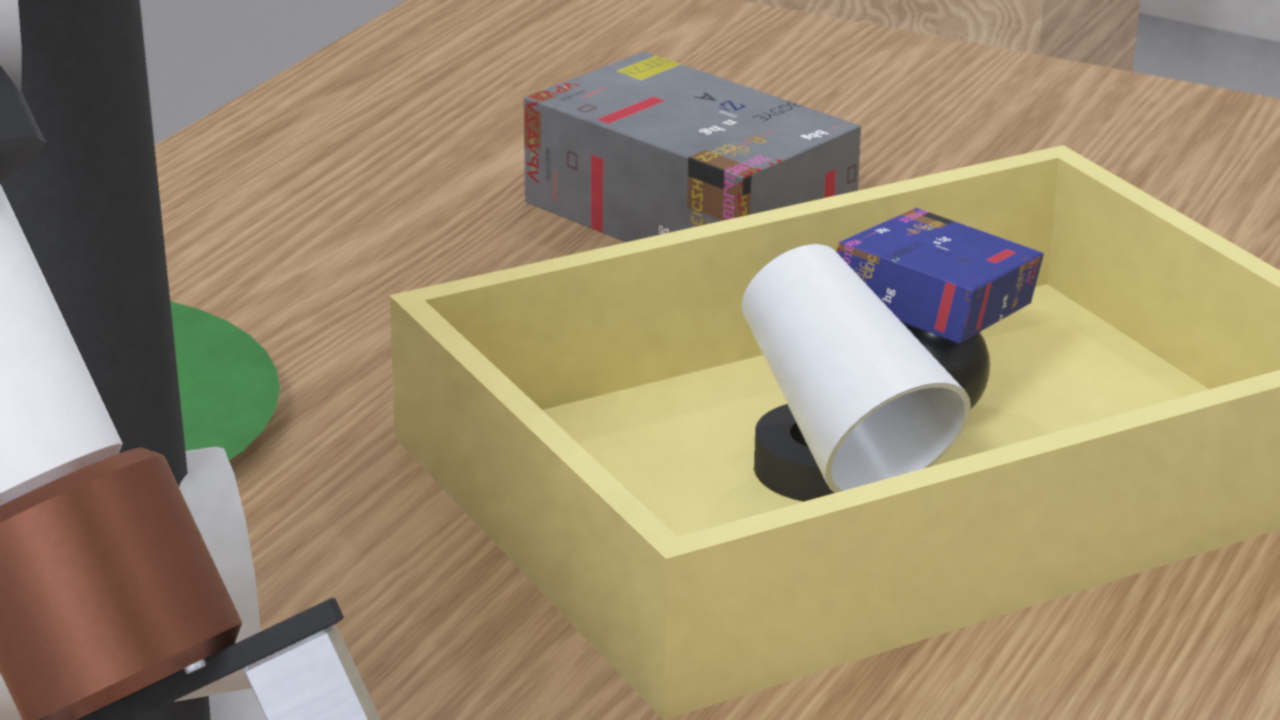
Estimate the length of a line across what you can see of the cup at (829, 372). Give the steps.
True size ≈ 6.2 cm
Edges: (784, 395), (911, 333)
Size in pixels = √((911 - 784)² + (395 - 333)²) = 141 px
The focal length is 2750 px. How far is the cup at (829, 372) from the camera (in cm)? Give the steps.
Depth = focal length · true size / size in pixels = 2750 · 6.2 / 141 = 120.9 cm
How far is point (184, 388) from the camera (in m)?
1.32
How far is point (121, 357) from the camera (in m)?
0.94
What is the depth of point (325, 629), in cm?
65.6
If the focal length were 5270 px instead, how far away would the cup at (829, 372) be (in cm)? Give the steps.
Depth = focal length · true size / size in pixels = 5270 · 6.2 / 141 = 231.7 cm
